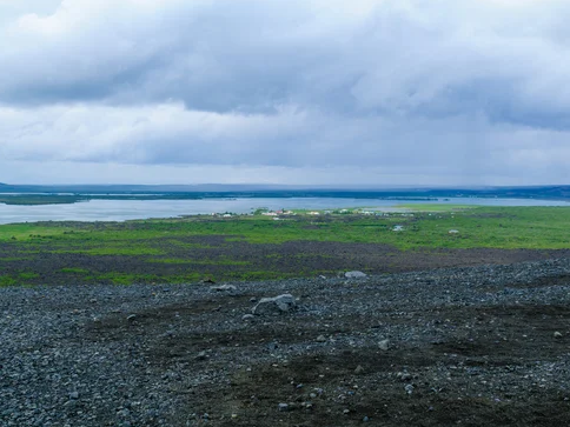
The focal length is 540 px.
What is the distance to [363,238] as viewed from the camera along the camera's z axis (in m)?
70.1

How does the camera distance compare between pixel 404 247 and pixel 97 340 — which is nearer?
pixel 97 340

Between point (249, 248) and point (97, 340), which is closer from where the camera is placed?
point (97, 340)

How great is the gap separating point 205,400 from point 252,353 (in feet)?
11.0

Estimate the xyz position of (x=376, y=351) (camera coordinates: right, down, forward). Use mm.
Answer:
(2442, 3687, 14411)

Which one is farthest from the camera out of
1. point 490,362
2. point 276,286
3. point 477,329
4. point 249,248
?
point 249,248

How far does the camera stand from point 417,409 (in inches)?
413

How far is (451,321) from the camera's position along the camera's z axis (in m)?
17.2

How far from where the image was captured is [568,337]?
1522cm

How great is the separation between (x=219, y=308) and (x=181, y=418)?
34.7ft

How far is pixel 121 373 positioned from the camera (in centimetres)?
1372

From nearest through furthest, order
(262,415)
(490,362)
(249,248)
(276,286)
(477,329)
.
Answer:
(262,415) < (490,362) < (477,329) < (276,286) < (249,248)

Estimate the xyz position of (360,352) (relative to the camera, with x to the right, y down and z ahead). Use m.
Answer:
(2.02, 3.69, 14.33)

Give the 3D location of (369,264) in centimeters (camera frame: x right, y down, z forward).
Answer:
(729, 439, 4669)

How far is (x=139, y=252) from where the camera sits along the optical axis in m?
55.1

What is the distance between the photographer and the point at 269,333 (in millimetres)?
16994

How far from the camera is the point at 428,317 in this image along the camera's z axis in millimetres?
18068

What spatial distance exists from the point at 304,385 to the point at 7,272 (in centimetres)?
3575

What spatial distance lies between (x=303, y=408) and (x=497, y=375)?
4.55 meters

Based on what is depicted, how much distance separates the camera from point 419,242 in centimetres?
6415

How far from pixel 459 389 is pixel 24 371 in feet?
34.7

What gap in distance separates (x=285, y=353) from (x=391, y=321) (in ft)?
15.8

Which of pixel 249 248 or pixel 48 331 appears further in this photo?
pixel 249 248
